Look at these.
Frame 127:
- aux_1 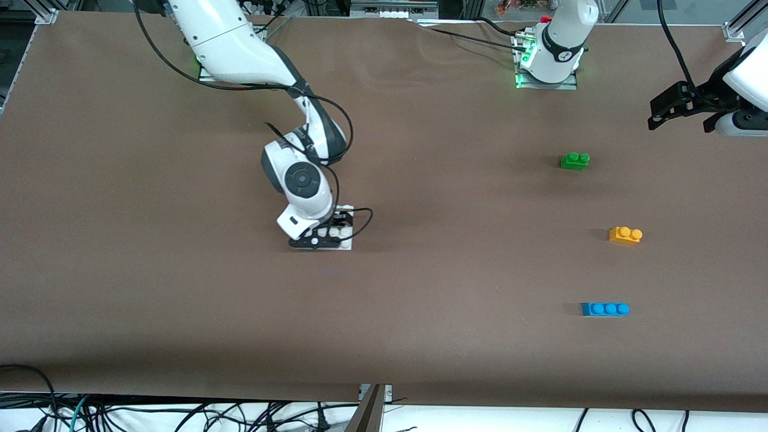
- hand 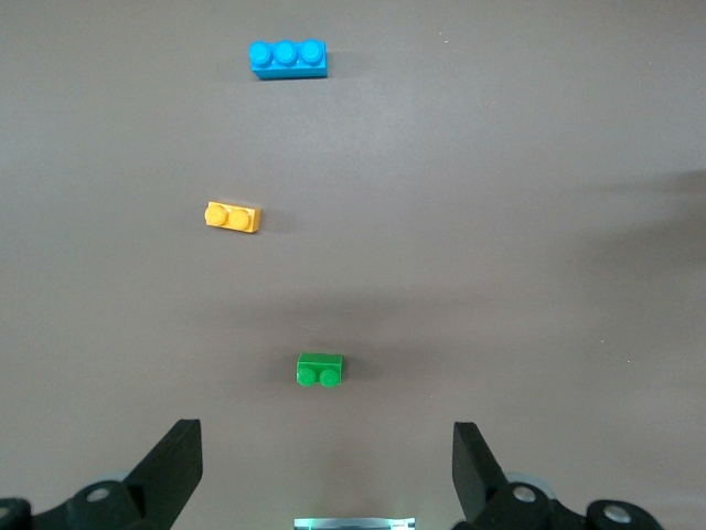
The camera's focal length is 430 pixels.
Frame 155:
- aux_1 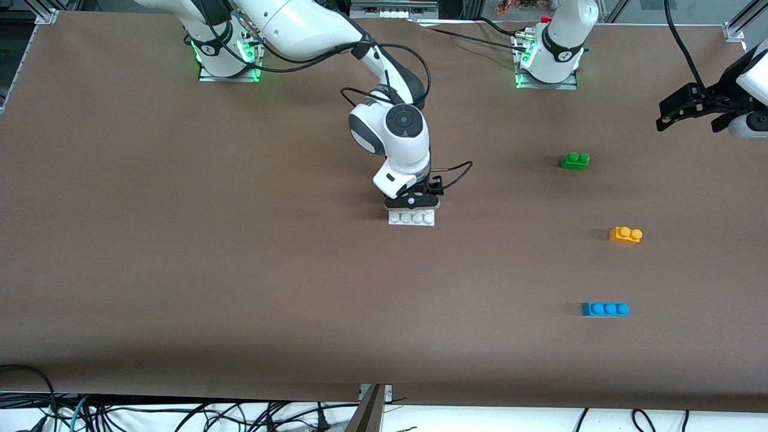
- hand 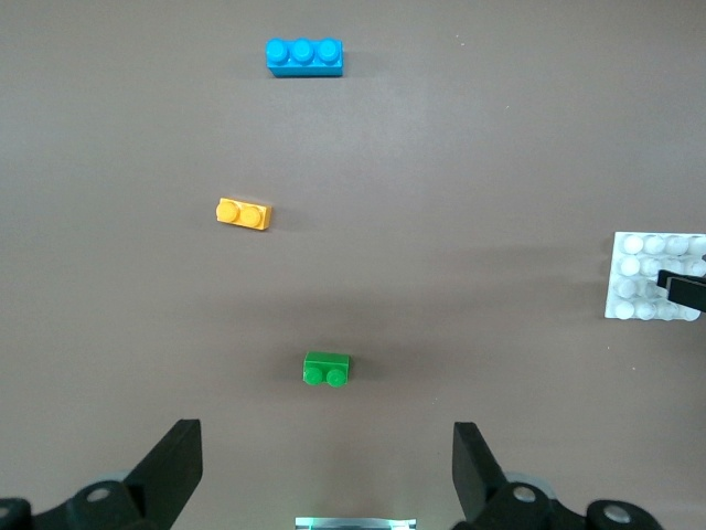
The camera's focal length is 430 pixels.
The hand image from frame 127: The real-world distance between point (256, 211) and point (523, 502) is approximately 52.8 cm.
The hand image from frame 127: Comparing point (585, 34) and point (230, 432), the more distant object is point (230, 432).
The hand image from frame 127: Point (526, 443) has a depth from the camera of 66.4 cm.
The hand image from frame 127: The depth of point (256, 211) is 58.1 cm.
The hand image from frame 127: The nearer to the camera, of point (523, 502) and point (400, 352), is point (523, 502).
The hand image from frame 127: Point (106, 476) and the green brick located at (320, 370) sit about 40.4 cm from each other.
